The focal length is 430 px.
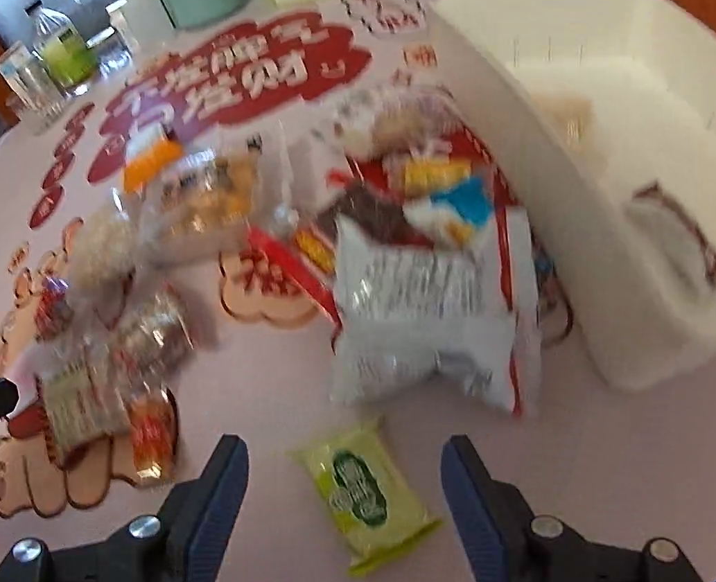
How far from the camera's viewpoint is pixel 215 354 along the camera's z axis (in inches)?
9.38

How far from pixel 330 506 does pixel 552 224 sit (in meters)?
0.174

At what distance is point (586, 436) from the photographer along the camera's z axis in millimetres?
177

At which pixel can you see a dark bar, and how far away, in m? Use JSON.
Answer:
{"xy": [697, 228], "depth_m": 0.203}

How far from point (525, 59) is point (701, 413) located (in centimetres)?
32.0

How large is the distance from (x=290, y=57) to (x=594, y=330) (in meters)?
0.401

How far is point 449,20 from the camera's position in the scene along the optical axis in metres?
0.234

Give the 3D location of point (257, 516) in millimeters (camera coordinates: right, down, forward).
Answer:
(-50, 112, 186)

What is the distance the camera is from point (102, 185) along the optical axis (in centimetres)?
36.2

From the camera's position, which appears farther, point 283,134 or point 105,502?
point 283,134

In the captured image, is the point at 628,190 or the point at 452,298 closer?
the point at 452,298

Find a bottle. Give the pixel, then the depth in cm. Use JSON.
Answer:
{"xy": [62, 43], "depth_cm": 46.2}

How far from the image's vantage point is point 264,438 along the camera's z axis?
0.207m

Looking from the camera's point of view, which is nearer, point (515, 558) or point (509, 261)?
point (515, 558)

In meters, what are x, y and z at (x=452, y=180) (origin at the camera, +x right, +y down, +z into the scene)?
(0.057, -0.068, 0.247)

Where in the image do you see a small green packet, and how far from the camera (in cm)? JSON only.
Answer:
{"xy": [367, 493], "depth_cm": 17.0}

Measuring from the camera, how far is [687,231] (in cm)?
19.3

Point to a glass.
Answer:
(27, 78)

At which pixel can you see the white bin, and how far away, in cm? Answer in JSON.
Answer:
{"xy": [653, 86], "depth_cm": 29.6}

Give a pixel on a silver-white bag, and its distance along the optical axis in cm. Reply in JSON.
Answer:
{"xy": [428, 307], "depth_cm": 16.2}

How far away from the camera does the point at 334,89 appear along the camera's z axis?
0.355 meters

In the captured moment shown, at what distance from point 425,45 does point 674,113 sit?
250 millimetres

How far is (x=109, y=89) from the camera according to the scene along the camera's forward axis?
50.7 centimetres
